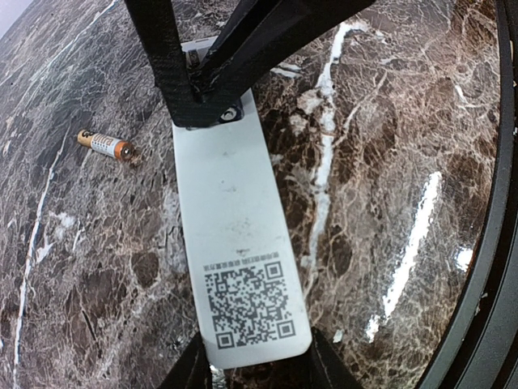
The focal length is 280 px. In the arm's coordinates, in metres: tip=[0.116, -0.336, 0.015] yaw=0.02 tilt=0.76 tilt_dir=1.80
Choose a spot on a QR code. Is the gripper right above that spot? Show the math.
QR code: at (246, 304)
Spot straight below the gripper: (258, 342)
Gap right in the picture ≈ -0.001 m
Gap up in the picture ≈ 0.016 m
Picture right, in the arm's axes = (cos(yaw), sin(yaw)) = (cos(0.02), sin(0.02)) = (1.000, 0.020)
Picture up, in the arm's axes = (-sin(yaw), cos(yaw)) = (-0.020, 1.000)
Move = gap right × picture right + gap up × picture up = -0.001 × (1.000, 0.020) + 0.016 × (-0.020, 1.000) = (-0.001, 0.016) m
New position = tip + move = (0.116, -0.336) + (-0.001, 0.016) = (0.115, -0.320) m
Distance to move = √((-0.001)² + 0.016²) = 0.016 m
Lined up (within 0.02 m)? 0.016 < 0.02, so yes
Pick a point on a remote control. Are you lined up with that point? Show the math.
Remote control: at (234, 267)
Spot straight below the gripper: (258, 342)
Gap right in the picture ≈ -0.004 m
Gap up in the picture ≈ 0.028 m
Picture right, in the arm's axes = (cos(yaw), sin(yaw)) = (cos(0.02), sin(0.02)) = (1.000, 0.020)
Picture up, in the arm's axes = (-sin(yaw), cos(yaw)) = (-0.020, 1.000)
Move = gap right × picture right + gap up × picture up = -0.004 × (1.000, 0.020) + 0.028 × (-0.020, 1.000) = (-0.005, 0.028) m
New position = tip + move = (0.116, -0.336) + (-0.005, 0.028) = (0.111, -0.308) m
Distance to move = √((-0.005)² + 0.028²) = 0.028 m
Lined up (within 0.02 m)? 0.028 ≥ 0.02, so no
